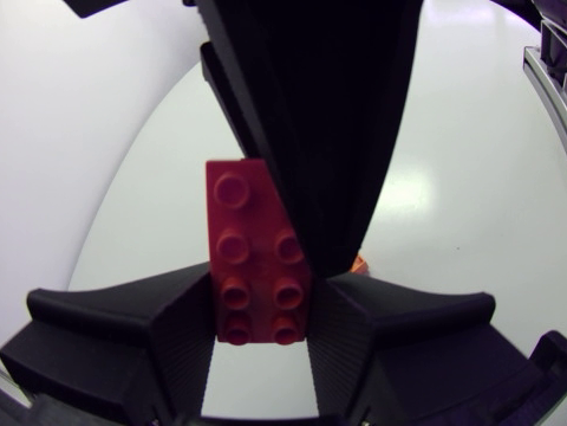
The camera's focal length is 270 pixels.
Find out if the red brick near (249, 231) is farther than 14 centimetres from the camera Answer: nope
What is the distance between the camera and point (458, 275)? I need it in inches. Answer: 7.3 inches
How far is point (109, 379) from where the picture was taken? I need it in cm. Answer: 2.9 centimetres
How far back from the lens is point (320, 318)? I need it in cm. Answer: 7.6 centimetres
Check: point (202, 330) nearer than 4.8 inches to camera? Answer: yep
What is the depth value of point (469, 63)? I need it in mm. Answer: 263 millimetres
